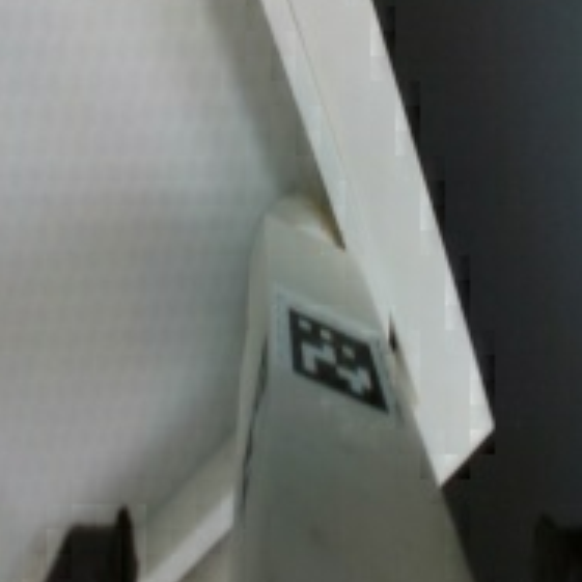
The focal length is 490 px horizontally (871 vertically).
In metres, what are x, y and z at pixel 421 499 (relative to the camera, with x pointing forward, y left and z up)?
(0.081, -0.022, -0.019)

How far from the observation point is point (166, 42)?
0.546 ft

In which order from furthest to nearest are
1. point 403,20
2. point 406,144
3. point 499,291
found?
point 499,291 > point 403,20 > point 406,144

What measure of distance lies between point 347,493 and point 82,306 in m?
0.137

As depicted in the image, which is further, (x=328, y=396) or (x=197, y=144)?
(x=197, y=144)

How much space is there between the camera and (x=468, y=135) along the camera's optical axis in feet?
0.595

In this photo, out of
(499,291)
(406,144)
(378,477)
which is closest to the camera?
(378,477)

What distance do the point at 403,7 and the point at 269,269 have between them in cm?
8.3

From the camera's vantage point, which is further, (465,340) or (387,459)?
(465,340)

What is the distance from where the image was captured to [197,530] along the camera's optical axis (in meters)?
0.169

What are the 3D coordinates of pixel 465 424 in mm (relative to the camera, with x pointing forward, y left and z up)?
(168, -60, -26)

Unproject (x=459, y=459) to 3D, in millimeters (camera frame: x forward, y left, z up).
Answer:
(169, -58, -33)

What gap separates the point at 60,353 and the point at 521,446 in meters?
0.184

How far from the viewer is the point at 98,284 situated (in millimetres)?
180

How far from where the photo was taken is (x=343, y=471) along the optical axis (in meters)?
0.077

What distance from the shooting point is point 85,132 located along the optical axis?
0.558ft

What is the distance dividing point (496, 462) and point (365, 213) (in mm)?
98

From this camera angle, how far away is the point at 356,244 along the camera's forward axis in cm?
15.6

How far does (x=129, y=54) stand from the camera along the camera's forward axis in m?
0.167

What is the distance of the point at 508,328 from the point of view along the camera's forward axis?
196mm

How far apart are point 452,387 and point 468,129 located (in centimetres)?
5.5

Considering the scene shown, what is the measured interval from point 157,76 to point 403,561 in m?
0.133
